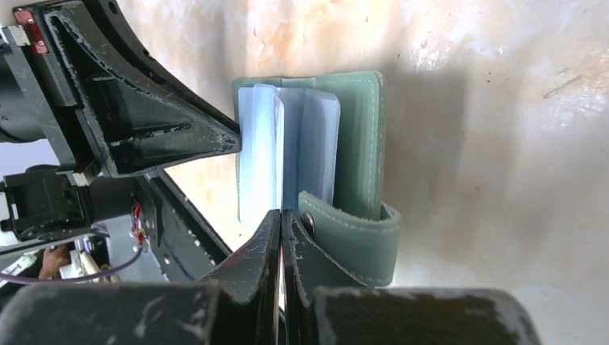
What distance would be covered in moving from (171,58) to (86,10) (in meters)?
0.14

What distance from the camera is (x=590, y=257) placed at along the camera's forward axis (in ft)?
0.34

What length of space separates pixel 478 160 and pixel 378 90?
0.143ft

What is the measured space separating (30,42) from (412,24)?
18.0 centimetres

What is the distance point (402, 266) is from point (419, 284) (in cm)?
1.0

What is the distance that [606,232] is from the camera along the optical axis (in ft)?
0.33

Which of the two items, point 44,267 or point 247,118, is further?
point 44,267

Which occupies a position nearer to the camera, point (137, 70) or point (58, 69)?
point (58, 69)

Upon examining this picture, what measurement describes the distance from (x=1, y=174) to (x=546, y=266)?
32.73 inches

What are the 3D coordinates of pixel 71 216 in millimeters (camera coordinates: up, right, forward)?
(-53, -282, 406)

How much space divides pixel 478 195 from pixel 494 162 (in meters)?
0.01

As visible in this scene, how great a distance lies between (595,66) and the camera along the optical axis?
0.311 ft

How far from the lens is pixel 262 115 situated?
0.19 meters

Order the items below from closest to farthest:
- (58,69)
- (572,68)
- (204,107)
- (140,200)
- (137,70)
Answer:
(572,68) < (58,69) < (137,70) < (204,107) < (140,200)

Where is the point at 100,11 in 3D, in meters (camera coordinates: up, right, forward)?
(0.093, -0.118, 0.193)

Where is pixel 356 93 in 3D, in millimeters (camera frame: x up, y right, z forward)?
(29, 19, 127)

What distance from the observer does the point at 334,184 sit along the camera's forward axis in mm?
140

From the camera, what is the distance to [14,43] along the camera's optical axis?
159 mm

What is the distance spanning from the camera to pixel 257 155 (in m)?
0.20

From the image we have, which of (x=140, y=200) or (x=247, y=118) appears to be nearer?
(x=247, y=118)

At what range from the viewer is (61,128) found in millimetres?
184

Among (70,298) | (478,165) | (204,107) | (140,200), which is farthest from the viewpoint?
(140,200)

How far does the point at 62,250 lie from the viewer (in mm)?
1270
